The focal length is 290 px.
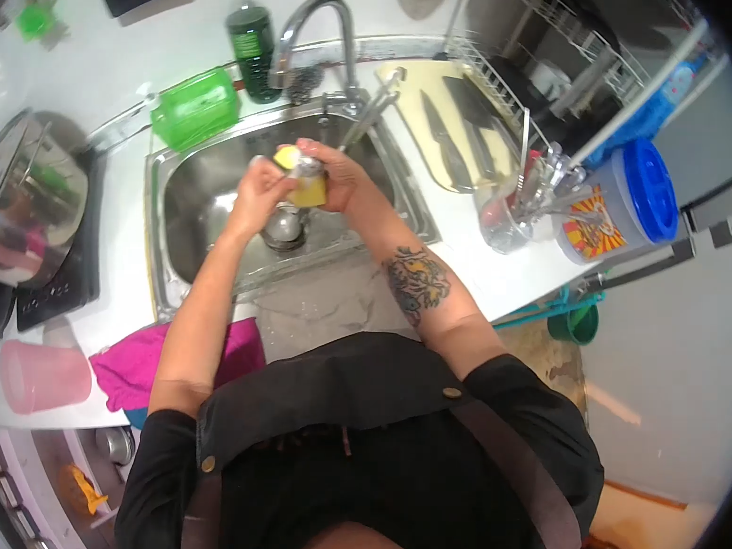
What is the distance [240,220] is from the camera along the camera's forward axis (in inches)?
13.27

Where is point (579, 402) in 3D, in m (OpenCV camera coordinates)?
(1.359, 0.774, 1.320)

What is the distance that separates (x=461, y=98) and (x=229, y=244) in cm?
53.6

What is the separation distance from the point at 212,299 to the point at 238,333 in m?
0.087

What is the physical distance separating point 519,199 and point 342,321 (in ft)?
1.047

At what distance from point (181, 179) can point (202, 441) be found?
47.8cm

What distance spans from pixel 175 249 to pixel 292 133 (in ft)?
1.110

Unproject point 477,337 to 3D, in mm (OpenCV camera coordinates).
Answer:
(116, 64, 280)

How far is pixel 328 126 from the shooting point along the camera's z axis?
1.698 ft

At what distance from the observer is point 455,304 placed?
0.315 m

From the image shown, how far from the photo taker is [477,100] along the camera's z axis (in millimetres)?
518

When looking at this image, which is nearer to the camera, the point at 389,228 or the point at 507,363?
the point at 507,363

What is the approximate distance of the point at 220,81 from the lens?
41.7cm

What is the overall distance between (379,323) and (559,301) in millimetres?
569

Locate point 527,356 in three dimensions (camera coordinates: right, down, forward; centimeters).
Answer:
(91.4, 45.0, 141.3)

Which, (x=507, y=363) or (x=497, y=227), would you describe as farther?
(x=497, y=227)

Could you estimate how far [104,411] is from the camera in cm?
29.5

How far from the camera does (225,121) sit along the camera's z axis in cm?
44.6

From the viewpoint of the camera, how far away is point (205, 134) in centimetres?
43.3

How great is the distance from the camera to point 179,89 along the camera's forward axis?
37.9 cm
